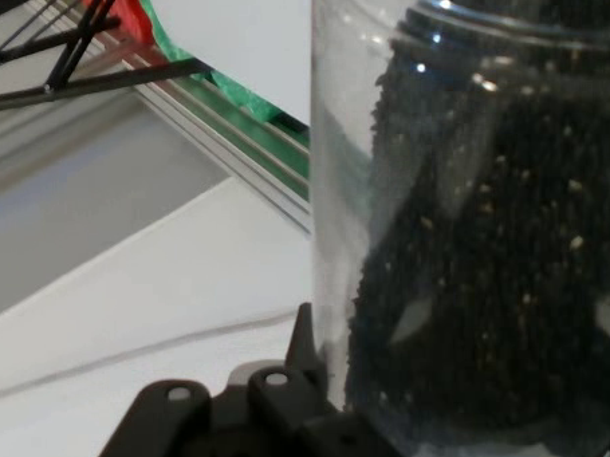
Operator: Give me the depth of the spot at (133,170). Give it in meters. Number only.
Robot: 0.980
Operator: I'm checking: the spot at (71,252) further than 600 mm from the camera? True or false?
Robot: true
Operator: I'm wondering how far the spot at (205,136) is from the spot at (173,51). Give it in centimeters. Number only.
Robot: 13.0
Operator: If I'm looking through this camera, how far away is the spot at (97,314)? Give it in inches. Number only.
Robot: 32.0
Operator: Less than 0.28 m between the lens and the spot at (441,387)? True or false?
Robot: true
